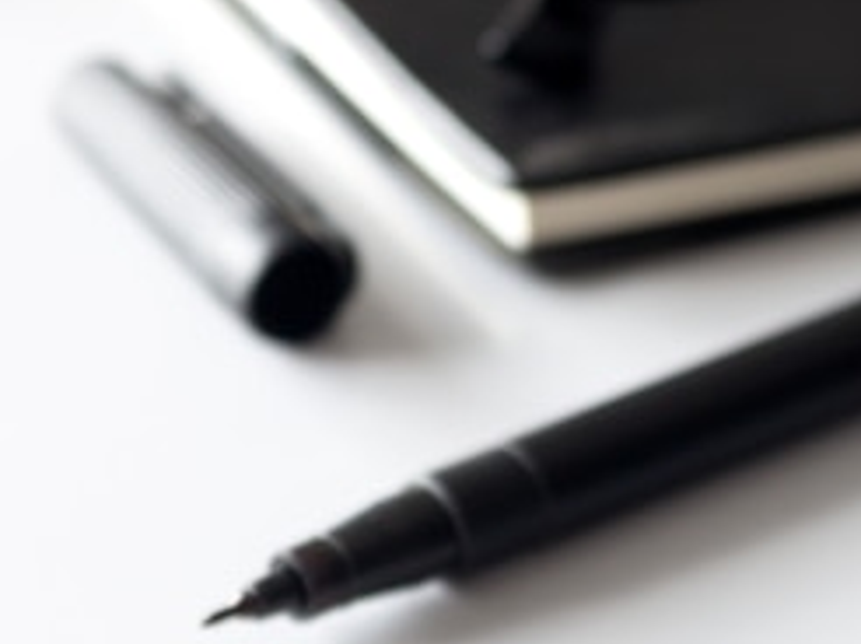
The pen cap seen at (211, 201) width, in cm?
I'd put it at 1.2 cm.
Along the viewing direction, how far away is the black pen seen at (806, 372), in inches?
It's about 15.7 in away.
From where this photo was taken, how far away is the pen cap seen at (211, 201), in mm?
Roughly 419 mm from the viewpoint.
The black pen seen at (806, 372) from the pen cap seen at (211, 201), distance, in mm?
That's roughly 62 mm.
